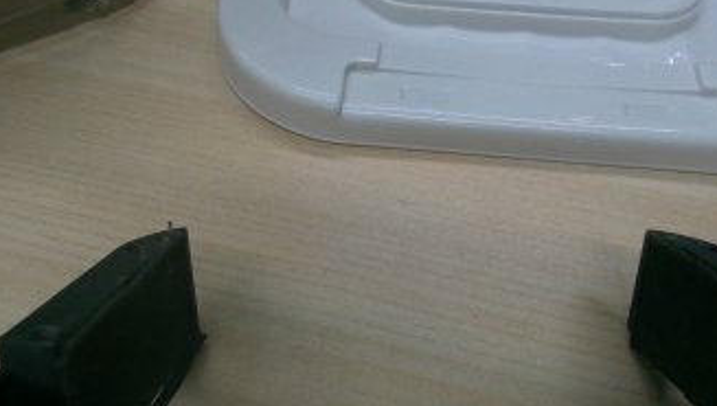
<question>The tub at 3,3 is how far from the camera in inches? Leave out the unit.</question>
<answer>5.6</answer>
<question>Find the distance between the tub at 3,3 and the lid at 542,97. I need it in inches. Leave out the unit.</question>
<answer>6.1</answer>
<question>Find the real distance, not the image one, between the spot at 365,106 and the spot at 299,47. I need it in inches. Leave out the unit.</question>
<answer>0.9</answer>
